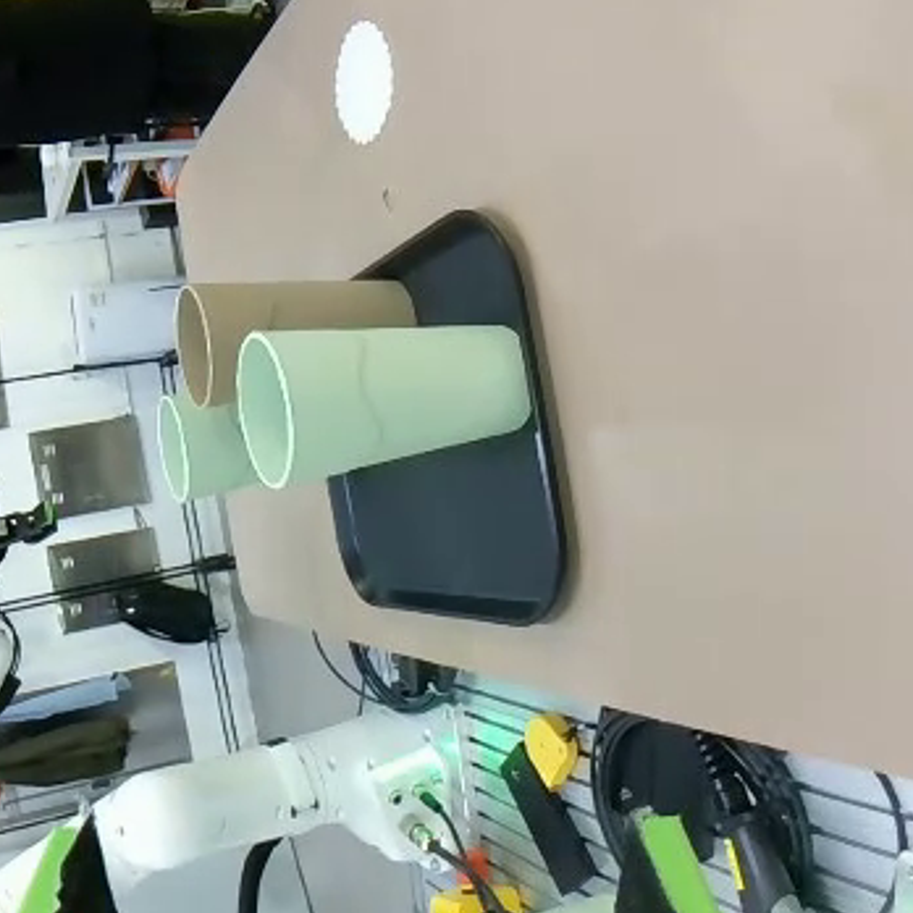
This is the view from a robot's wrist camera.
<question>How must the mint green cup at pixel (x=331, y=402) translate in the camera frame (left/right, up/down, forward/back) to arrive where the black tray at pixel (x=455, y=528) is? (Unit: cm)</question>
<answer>Right by 8.5 cm, down by 5.4 cm, forward by 18.9 cm</answer>
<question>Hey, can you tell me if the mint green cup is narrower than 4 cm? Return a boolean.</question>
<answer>False</answer>
